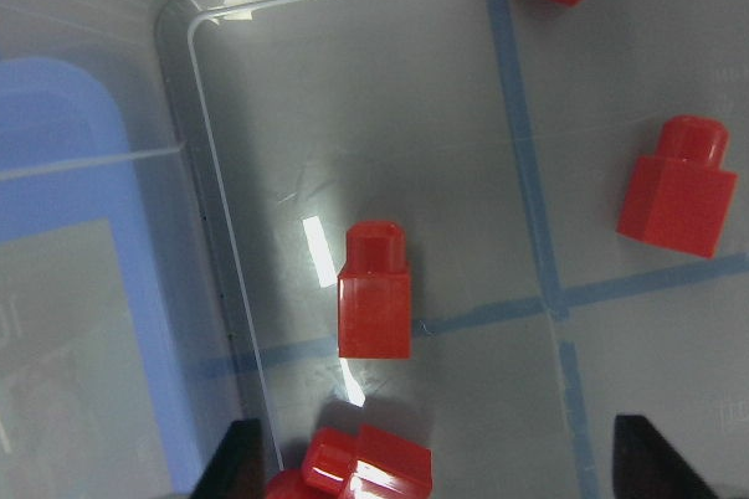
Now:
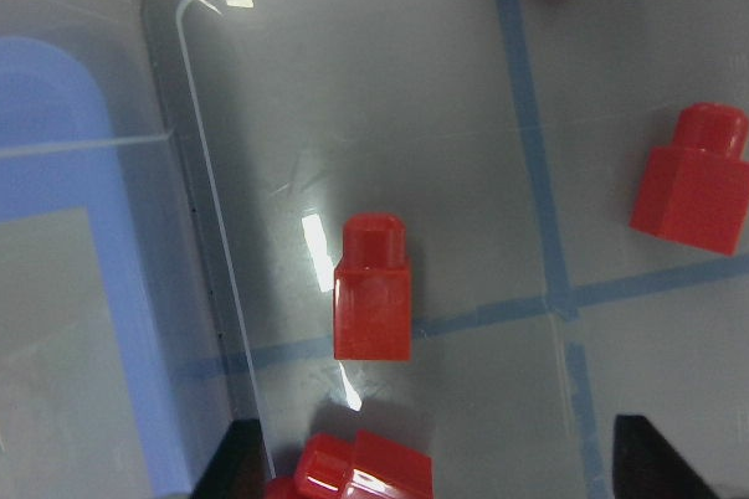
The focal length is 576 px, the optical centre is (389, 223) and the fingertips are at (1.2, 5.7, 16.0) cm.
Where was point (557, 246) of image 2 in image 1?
[549, 250]
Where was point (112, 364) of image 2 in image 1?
[133, 363]
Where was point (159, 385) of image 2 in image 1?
[175, 383]
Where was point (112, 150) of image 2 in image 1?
[129, 164]
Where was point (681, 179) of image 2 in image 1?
[663, 187]
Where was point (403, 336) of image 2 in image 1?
[403, 336]
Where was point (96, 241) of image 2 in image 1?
[116, 250]
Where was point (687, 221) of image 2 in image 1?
[669, 226]
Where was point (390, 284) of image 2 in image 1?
[391, 288]
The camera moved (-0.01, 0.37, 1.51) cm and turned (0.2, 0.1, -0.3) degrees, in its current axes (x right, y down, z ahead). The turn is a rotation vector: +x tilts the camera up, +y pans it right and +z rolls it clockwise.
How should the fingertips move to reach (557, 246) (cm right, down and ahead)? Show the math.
Same point in image 1: (549, 250)
Lens distortion: small
With the camera's turn undone = (549, 250) rotated by (-0.2, -0.1, 0.3) degrees = (548, 253)
Disparity in x = 548 - 557 = -9 px, too small to triangulate
Estimated depth ≈ 26.3 cm
Right of the camera = (x - centre x) * depth / focal length = (557 - 389) * 26.3 / 576 = 7.7 cm
Down from the camera = (y - centre y) * depth / focal length = (246 - 223) * 26.3 / 576 = 1.1 cm
Offset = (right, down, depth) - fingertips = (7.7, 1.1, 26.3) - (1.2, 5.7, 16.0) = (6.5, -4.6, 10.3) cm
Between the fingers? no
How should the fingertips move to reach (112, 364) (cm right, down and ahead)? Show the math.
Same point in image 1: (133, 363)
Lens distortion: small
With the camera's turn undone = (133, 363) rotated by (-0.2, -0.1, 0.3) degrees = (131, 364)
Disparity in x = 131 - 112 = 19 px
Pixels from centre = 131 - 389 = -258 px
Depth = (focal length * move right - pixels from centre * move ahead) / disparity = (576 * (-0.01) - (-258) * 1.51) / 19 = (-5.76 - (-389.58)) / 19 = 383.82 / 19 = 20.2 cm
Right of the camera = (x - centre x) * depth / focal length = (112 - 389) * 20.2 / 576 = -9.7 cm
Down from the camera = (y - centre y) * depth / focal length = (364 - 223) * 20.2 / 576 = 4.9 cm
Offset = (right, down, depth) - fingertips = (-9.7, 4.9, 20.2) - (1.2, 5.7, 16.0) = (-10.9, -0.8, 4.2) cm
Between the fingers? no
